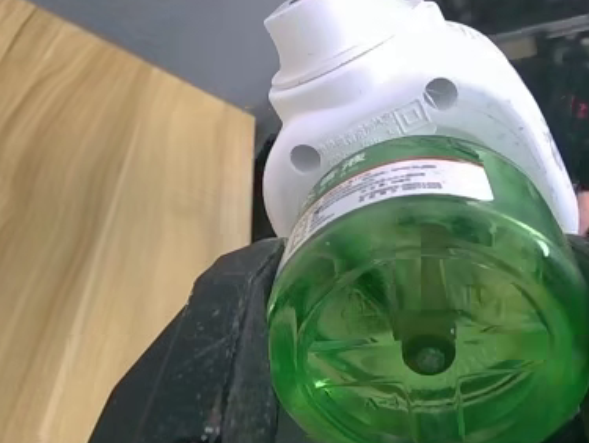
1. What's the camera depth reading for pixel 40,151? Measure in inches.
approximately 16.8 inches
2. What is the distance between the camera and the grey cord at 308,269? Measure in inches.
no grey cord in view
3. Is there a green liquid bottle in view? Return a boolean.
true
